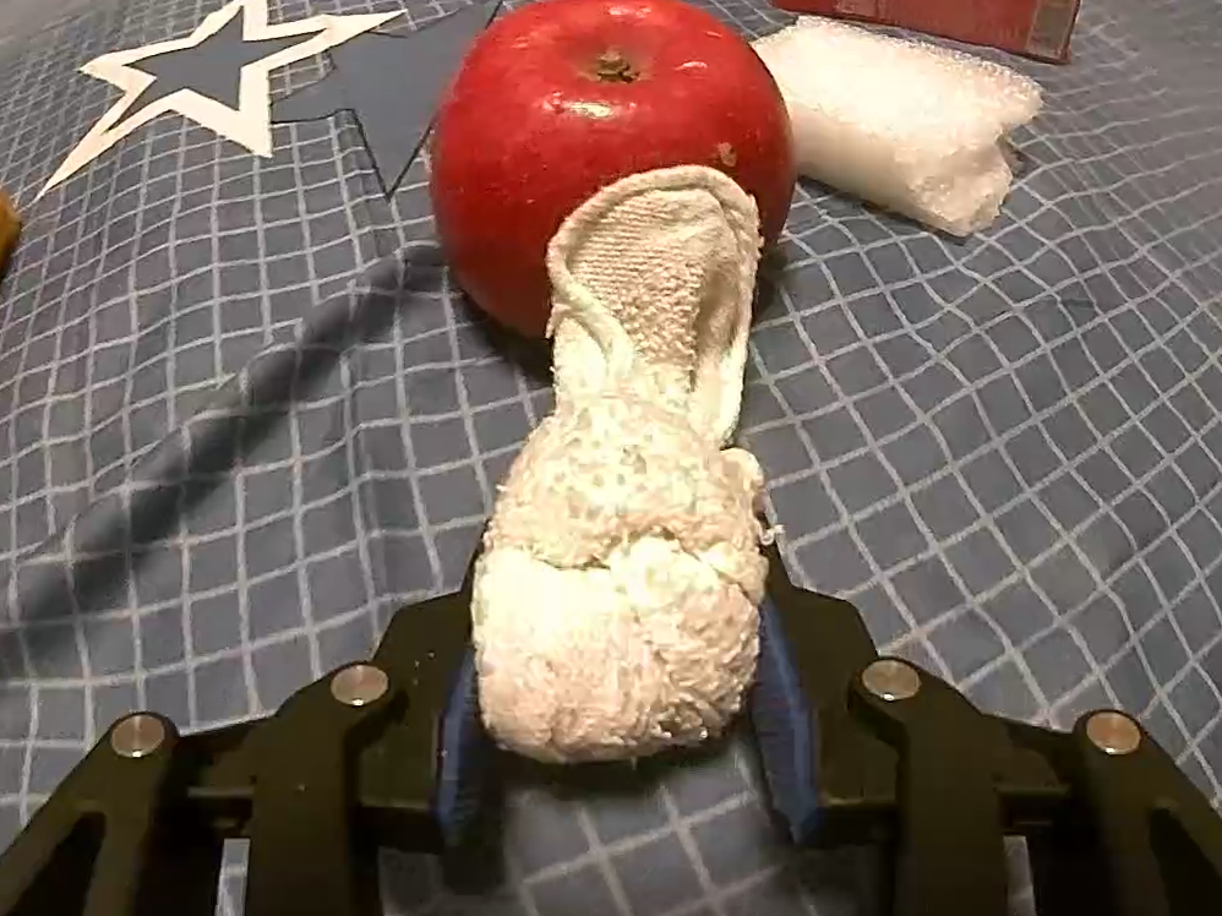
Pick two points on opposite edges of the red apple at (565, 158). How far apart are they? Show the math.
Real size ≈ 7.4 cm
Endpoints: (432, 211), (771, 76)
Size in the image = √((771 - 432)² + (211 - 76)²) = 365 px
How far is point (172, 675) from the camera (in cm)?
10.9
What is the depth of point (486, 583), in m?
0.091
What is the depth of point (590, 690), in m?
0.081
